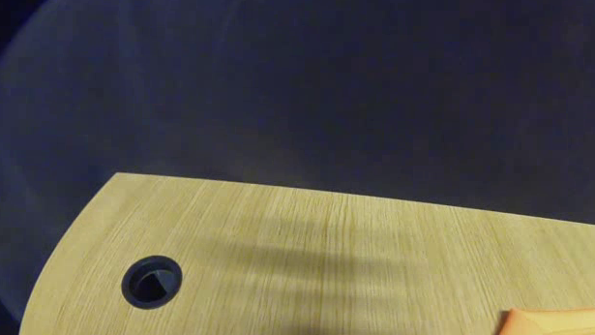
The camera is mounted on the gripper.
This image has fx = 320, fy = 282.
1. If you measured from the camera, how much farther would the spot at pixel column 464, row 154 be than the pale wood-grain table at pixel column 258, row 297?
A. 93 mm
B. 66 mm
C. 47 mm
C
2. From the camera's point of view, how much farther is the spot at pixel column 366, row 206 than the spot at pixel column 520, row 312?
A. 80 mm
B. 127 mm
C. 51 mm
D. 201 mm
B
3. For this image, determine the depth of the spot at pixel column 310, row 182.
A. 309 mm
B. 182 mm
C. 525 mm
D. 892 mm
A
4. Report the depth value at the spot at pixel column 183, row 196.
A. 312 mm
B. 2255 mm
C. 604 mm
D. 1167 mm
A
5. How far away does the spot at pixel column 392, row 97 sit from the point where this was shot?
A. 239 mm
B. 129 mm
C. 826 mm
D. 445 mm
A
